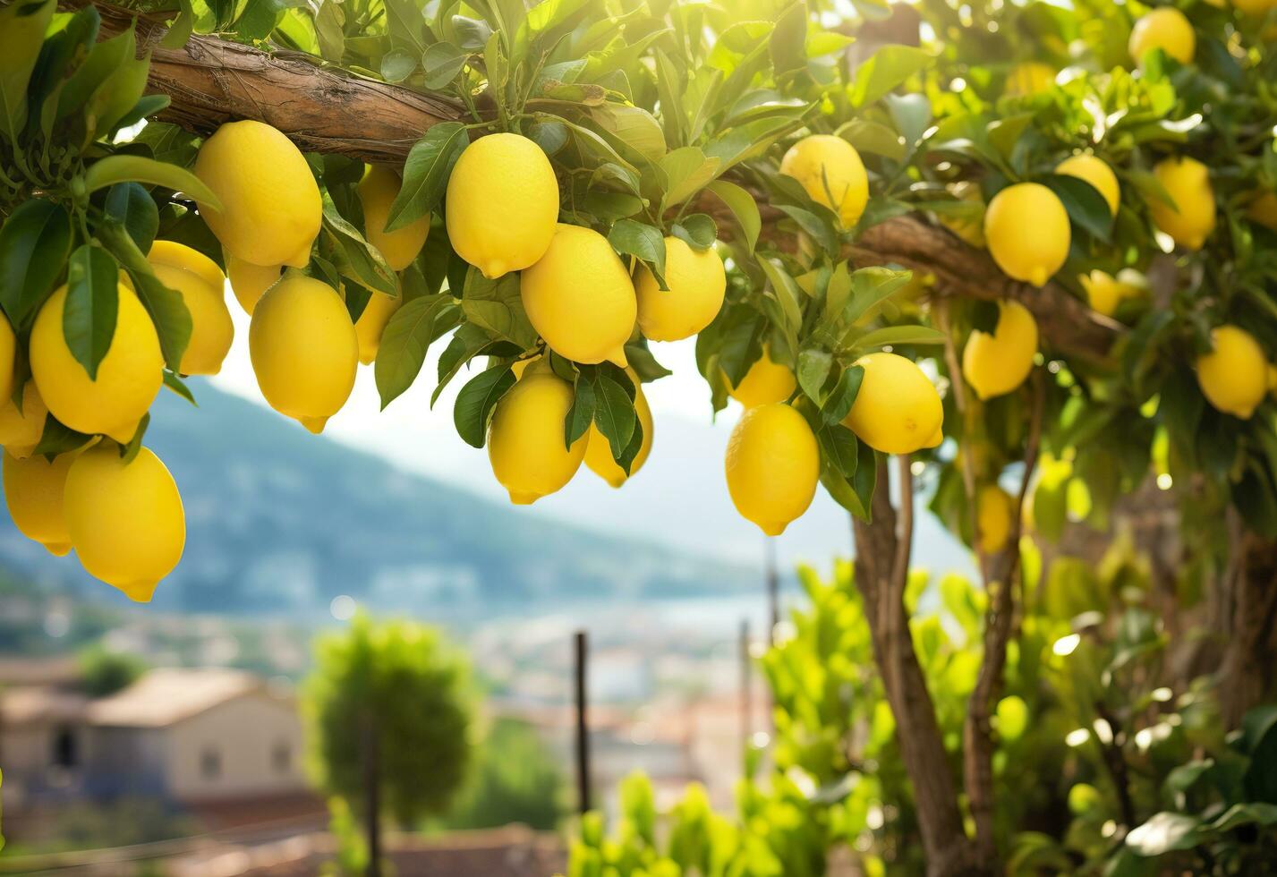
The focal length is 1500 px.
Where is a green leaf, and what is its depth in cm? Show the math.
Pixel: (151, 293)
Edge pixels: (109, 221), (185, 351)
Span in pixels = sqrt((185 - 109)**2 + (351 - 221)**2) = 151 px
True span ~ 8.2 cm
Depth = focal length * true span / span in pixels = 1500 * 8.2 / 151 = 81.5 cm
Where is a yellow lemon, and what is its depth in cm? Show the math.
Pixel: (113, 373)
Edge pixels: (36, 322), (148, 407)
Span in pixels = sqrt((148 - 36)**2 + (407 - 322)**2) = 141 px
True span ~ 7.5 cm
Depth = focal length * true span / span in pixels = 1500 * 7.5 / 141 = 79.8 cm
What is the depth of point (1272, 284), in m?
1.18
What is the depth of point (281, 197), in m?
0.83
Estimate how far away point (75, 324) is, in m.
0.78
